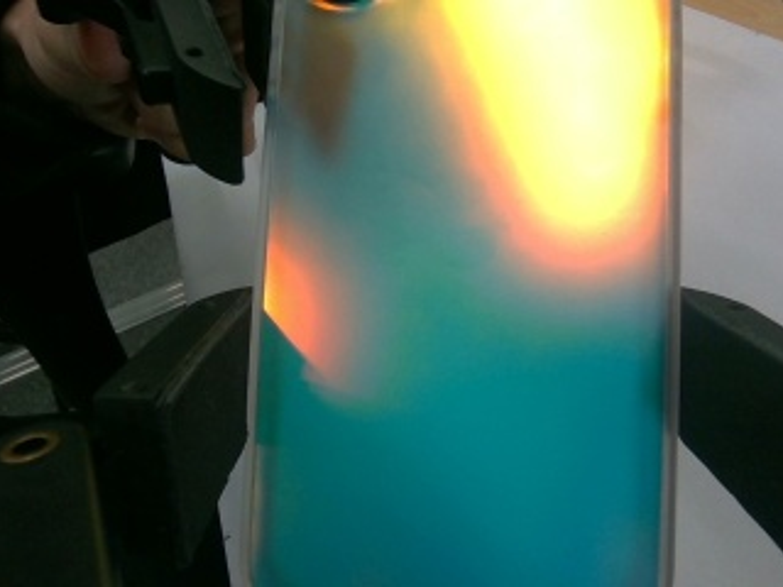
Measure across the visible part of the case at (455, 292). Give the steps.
Actual span ≈ 6.4 cm
Endpoints: (266, 291), (677, 295)
Span in the image = √((677 − 266)² + (295 − 291)²) = 411 px
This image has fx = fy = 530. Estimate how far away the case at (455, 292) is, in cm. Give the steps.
Distance from the camera = focal length × actual span / span in the image = 530 × 6.4 / 411 = 8.3 cm
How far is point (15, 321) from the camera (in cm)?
47.4
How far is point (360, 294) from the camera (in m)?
0.083
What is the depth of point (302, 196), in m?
0.084
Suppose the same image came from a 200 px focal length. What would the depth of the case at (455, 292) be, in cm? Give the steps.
Distance from the camera = focal length × actual span / span in the image = 200 × 6.4 / 411 = 3.1 cm
